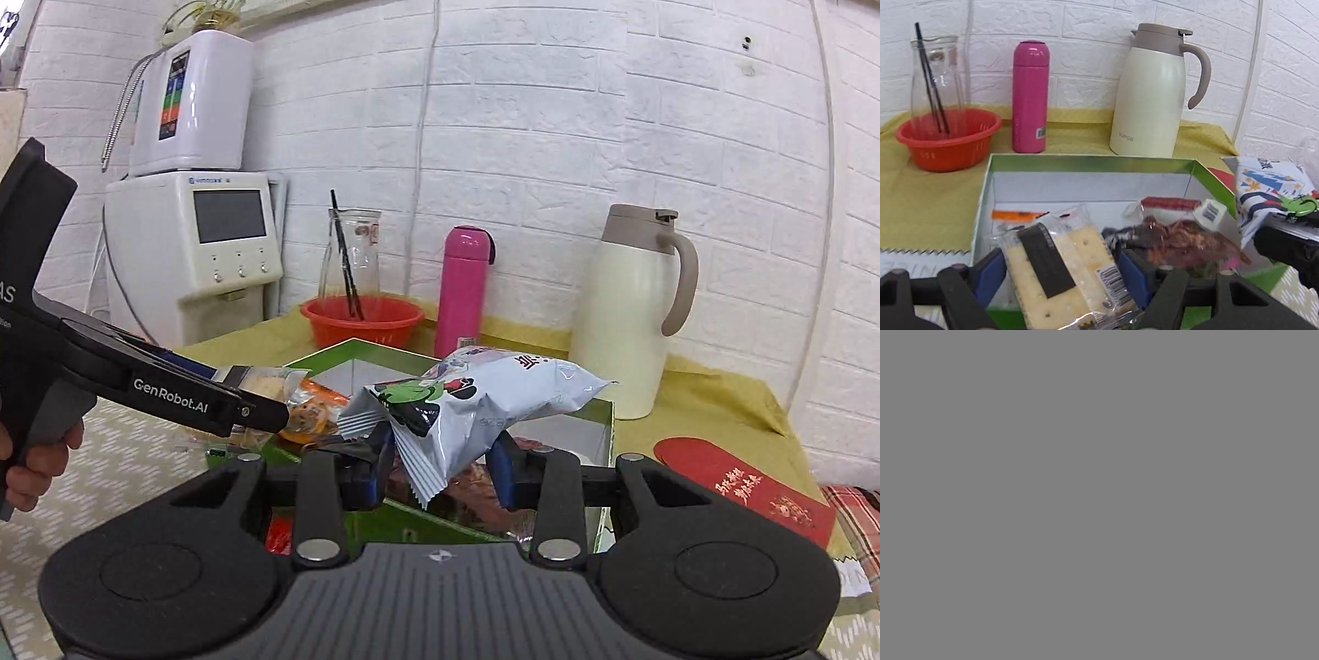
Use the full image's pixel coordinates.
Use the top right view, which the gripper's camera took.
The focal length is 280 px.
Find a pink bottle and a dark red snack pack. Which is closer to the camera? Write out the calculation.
Pink bottle: pixel (1029, 97), depth ≈ 45.1 cm
Dark red snack pack: pixel (1179, 240), depth ≈ 22.7 cm
Compare the depths: 22.7 < 45.1
Closer to the camera: dark red snack pack
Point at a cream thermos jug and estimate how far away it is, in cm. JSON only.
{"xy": [1154, 91], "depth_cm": 44.9}
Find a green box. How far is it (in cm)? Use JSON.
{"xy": [1090, 163], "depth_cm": 34.1}
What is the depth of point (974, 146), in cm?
40.4
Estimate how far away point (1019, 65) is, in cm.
42.4
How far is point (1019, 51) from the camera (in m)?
0.414
